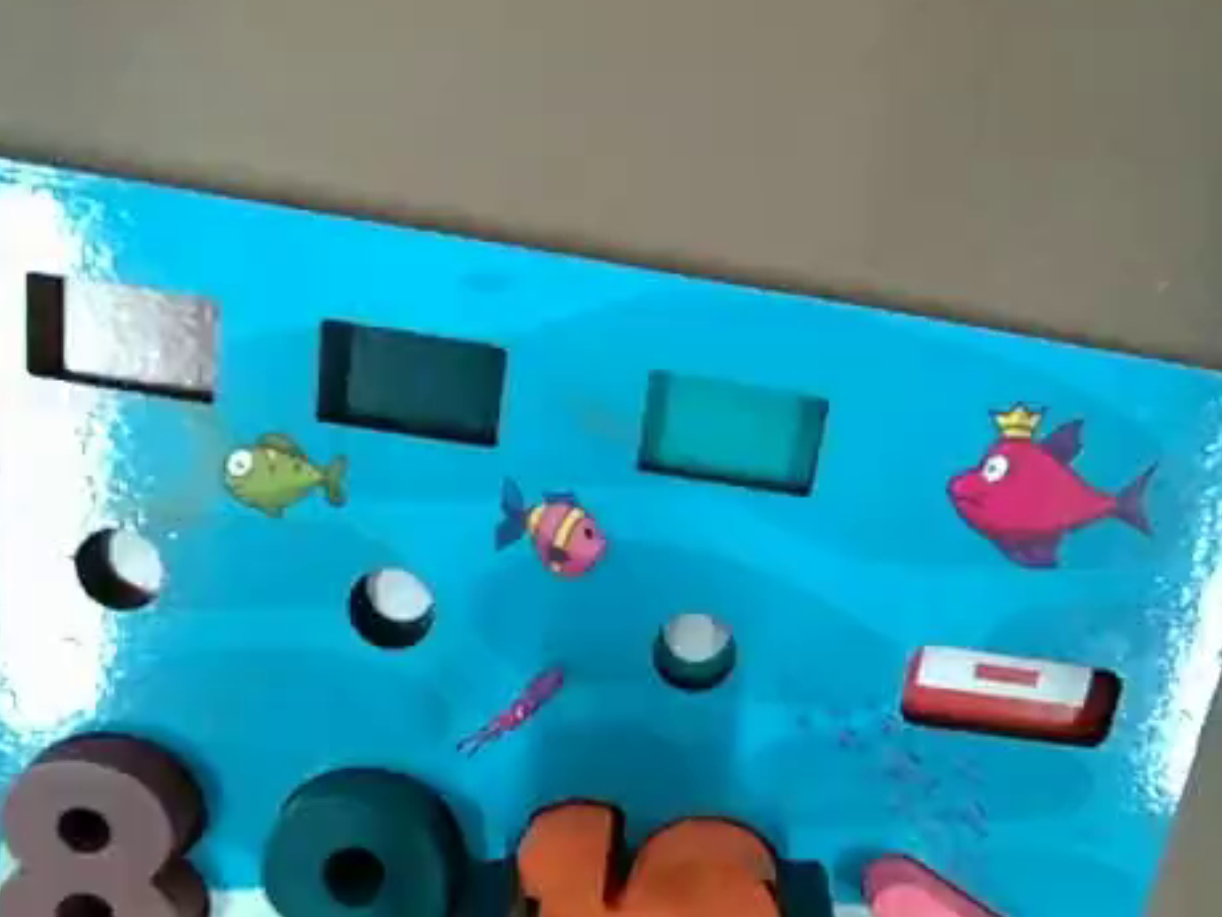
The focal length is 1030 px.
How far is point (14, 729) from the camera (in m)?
0.16
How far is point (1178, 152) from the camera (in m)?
0.14
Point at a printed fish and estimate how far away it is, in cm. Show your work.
Location: (567, 538)
Edge pixels: (502, 505), (600, 552)
Size in the image = √((600 - 502)² + (552 - 505)²) = 109 px
Actual size ≈ 1.6 cm
Distance = focal length · actual size / size in the image = 1030 · 1.6 / 109 = 15.1 cm
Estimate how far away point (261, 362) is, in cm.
14.6
